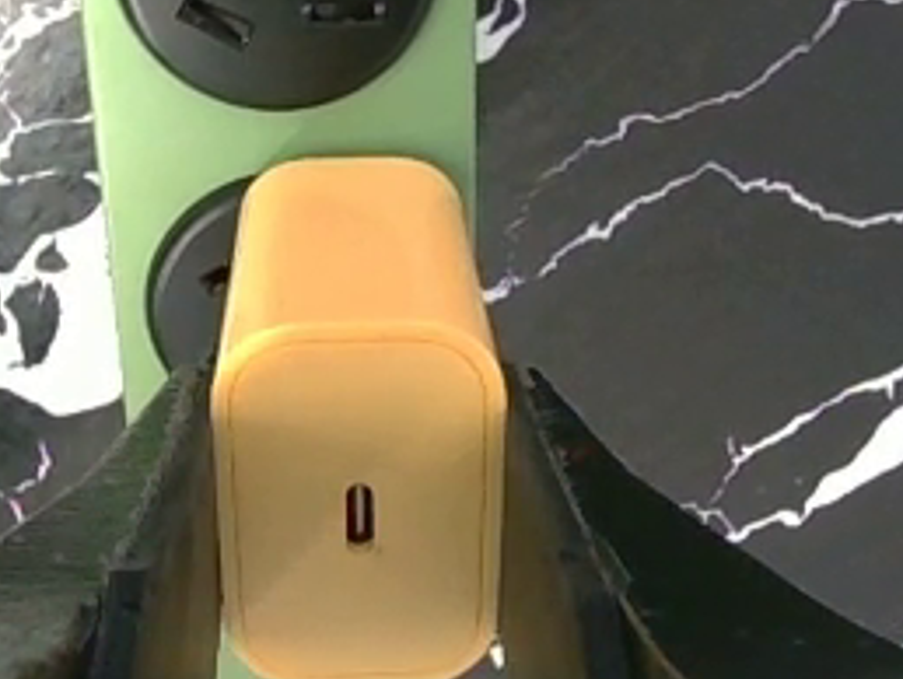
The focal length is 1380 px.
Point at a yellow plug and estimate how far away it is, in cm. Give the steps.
Position in the image: (355, 386)
Opposite edges: (215, 425), (502, 425)
Size in the image = 502 − 215 = 287 px
Physical size ≈ 2.6 cm
Distance = focal length × physical size / size in the image = 1380 × 2.6 / 287 = 12.5 cm
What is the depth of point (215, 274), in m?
0.169
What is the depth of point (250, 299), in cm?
13.2
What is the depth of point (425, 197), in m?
0.150
